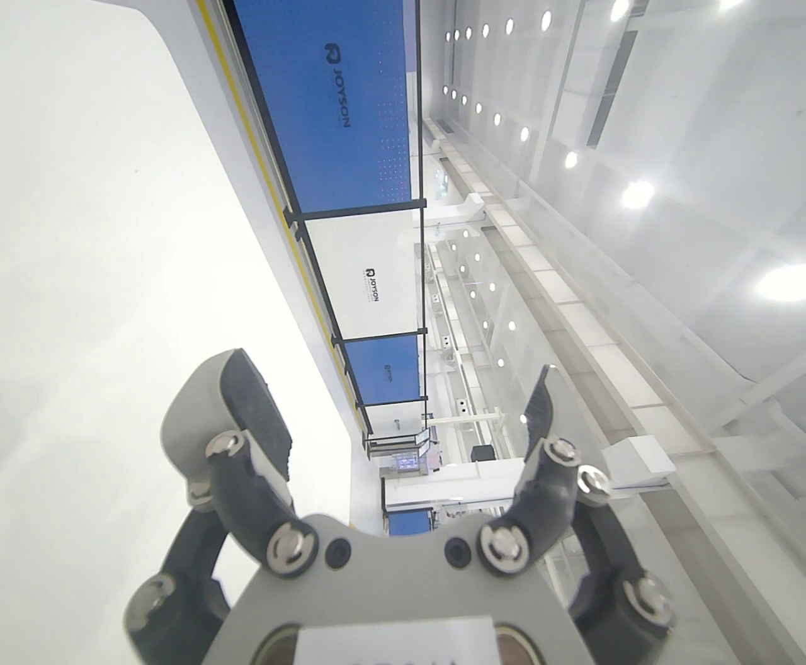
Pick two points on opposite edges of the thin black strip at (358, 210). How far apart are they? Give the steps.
Actual size ~ 103.5 cm
Endpoints: (292, 218), (426, 202)
Apparent size = sqrt((426 - 292)**2 + (218 - 202)**2) = 135 px
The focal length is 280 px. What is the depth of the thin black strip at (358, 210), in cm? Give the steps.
Distance = focal length * actual size / apparent size = 280 * 103.5 / 135 = 214.7 cm
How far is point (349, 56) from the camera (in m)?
1.632
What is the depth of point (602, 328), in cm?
364.8
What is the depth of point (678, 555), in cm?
270.5
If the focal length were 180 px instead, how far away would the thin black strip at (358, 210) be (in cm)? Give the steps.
Distance = focal length * actual size / apparent size = 180 * 103.5 / 135 = 138.0 cm
